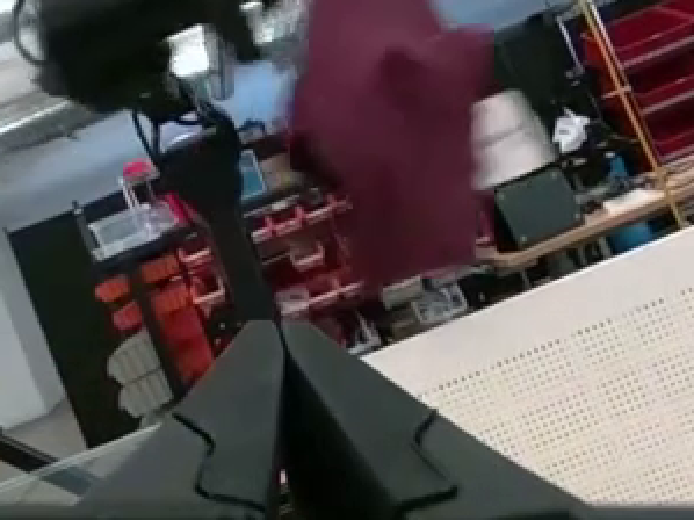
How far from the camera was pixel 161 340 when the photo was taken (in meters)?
2.80

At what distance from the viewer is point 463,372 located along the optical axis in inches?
15.48

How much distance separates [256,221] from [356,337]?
19.62 inches

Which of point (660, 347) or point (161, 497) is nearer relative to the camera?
point (161, 497)

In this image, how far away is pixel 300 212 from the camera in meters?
2.42

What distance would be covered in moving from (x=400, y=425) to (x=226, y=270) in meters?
0.71

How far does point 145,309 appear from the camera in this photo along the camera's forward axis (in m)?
2.82

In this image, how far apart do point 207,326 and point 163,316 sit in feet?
0.69

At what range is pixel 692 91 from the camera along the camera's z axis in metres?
5.14

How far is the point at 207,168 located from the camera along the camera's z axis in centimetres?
76.9

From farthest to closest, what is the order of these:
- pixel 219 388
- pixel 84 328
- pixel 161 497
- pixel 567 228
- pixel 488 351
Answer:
pixel 84 328 → pixel 567 228 → pixel 488 351 → pixel 219 388 → pixel 161 497

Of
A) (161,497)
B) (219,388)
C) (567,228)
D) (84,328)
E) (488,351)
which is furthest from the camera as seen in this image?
(84,328)

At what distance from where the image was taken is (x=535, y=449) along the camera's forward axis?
39.6cm

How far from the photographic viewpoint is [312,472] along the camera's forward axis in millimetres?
85

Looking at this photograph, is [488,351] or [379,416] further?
[488,351]

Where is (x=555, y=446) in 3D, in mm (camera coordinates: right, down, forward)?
(99, 91, 398)

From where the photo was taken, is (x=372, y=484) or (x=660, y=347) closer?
(x=372, y=484)

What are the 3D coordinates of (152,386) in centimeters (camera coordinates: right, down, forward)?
(-75.8, 49.0, 284.4)

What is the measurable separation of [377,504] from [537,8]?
548.0cm

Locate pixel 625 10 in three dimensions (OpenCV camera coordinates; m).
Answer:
(1.773, -1.637, 5.233)

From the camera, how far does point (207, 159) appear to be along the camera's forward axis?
76.9cm

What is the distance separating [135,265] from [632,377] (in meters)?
2.59

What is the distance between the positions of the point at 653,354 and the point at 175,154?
0.51m
